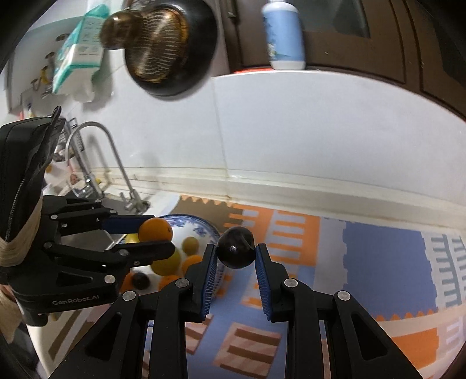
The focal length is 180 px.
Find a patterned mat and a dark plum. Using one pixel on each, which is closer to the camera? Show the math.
Patterned mat: pixel (378, 256), depth ≈ 21.1 cm
Dark plum: pixel (236, 247), depth ≈ 11.5 cm
Comparison: 11.5 < 21.1
Closer: dark plum
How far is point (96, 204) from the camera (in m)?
0.144
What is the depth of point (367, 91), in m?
0.176
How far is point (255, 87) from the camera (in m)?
0.245
